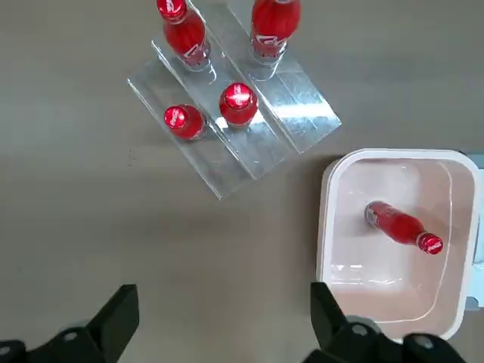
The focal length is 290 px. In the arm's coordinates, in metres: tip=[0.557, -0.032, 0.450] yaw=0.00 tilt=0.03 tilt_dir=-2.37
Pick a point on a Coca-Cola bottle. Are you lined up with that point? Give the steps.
Coca-Cola bottle: at (276, 18)
Going straight down, the gripper lands at: (243, 180)
Error right in the image ~ 0.040 m
Error up in the image ~ 0.197 m
Image right, in the arm's axes = (cos(yaw), sin(yaw)) = (cos(0.00), sin(0.00)) = (1.000, 0.000)
Image up, in the arm's axes = (-sin(yaw), cos(yaw)) = (0.000, 1.000)
Move = error right * image right + error up * image up = 0.040 * (1.000, 0.000) + 0.197 * (0.000, 1.000) = (0.040, 0.197) m
Target = tip + move = (0.557, -0.032) + (0.040, 0.197) = (0.597, 0.165) m
Distance to move = sqrt(0.040**2 + 0.197**2) = 0.201 m
Lined up (within 0.02 m)? 0.201 >= 0.02, so no
